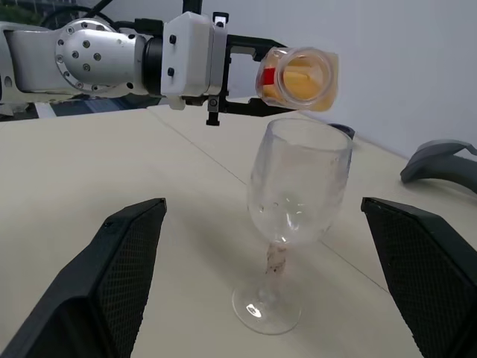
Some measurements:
1. Tell me how wide the bottle located at (x=297, y=78) is.
A: 39 millimeters
B: 27 millimeters
A: 39 millimeters
2. what depth is the bottle located at (x=297, y=78) at
A: 401 millimeters
B: 816 millimeters
C: 197 millimeters
C: 197 millimeters
3. Actual length of the bottle located at (x=297, y=78), please.
A: 15 millimeters
B: 30 millimeters
C: 58 millimeters
C: 58 millimeters
